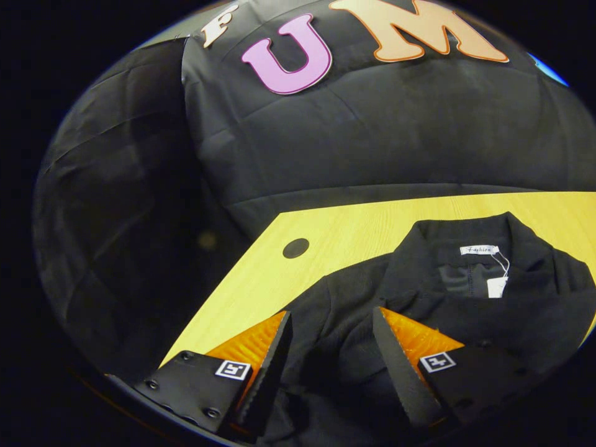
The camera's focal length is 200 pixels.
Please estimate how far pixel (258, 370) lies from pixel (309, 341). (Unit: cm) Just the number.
11.9
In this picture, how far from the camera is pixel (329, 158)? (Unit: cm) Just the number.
51.2
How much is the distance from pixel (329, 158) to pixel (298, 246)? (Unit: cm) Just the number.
30.6
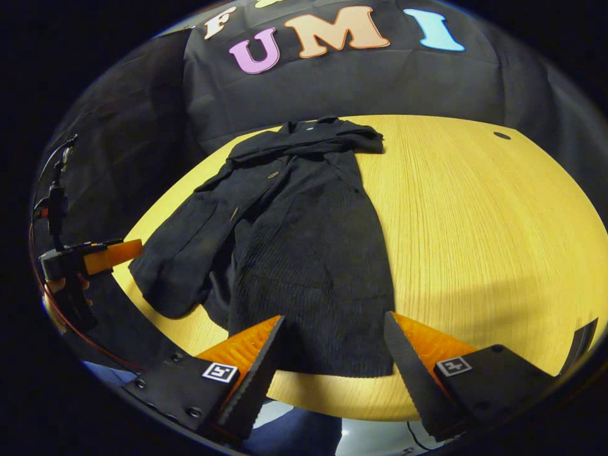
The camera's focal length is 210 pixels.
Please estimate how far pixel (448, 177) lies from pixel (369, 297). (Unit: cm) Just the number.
23.2
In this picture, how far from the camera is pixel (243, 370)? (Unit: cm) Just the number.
7.5
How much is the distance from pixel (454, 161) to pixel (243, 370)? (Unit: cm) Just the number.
40.2
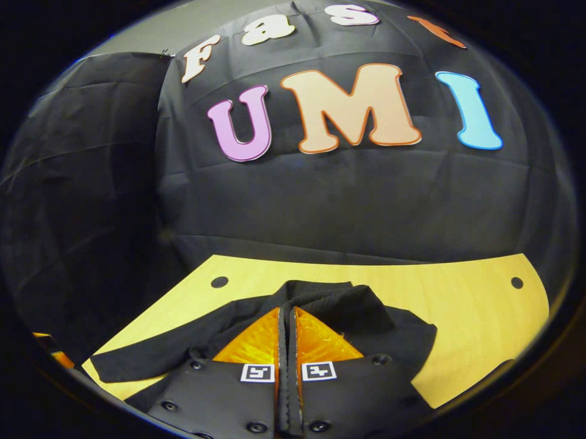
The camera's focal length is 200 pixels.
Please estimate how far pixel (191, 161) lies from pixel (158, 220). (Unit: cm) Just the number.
37.4
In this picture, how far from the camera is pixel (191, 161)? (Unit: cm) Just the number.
72.5
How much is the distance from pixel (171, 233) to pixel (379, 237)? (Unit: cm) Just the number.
92.6
